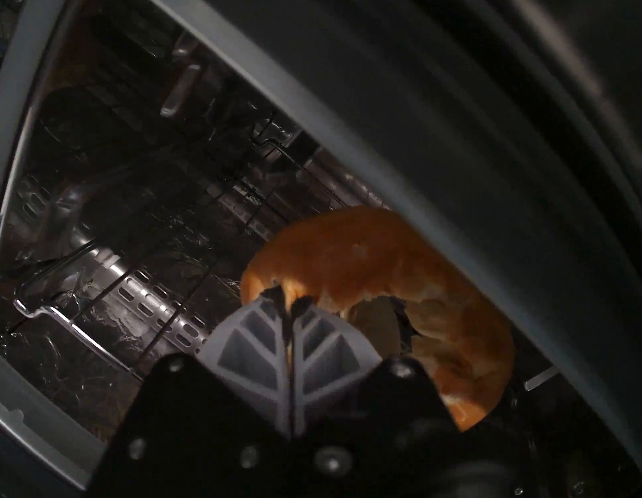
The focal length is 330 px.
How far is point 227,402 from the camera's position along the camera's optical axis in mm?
64

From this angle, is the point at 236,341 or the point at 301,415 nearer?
the point at 301,415

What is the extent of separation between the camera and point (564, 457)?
0.646ft

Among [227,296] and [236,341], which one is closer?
[236,341]

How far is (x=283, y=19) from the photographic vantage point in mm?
43

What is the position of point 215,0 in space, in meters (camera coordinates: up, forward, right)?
(0.039, 0.043, -0.016)

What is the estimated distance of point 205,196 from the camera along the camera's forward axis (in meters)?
0.288

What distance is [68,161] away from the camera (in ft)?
0.279

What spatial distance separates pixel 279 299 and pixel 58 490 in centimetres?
12.1

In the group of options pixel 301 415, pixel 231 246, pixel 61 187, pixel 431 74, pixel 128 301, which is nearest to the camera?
pixel 431 74

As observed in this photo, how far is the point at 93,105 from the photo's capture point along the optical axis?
0.255ft

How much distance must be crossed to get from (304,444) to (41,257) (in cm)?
12.0

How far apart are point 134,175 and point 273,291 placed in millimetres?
82

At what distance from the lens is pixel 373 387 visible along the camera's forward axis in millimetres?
70

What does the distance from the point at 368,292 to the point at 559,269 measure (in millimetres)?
72

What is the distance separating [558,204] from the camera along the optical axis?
0.049 metres

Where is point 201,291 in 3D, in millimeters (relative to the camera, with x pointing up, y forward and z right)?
(-30, 215, -81)
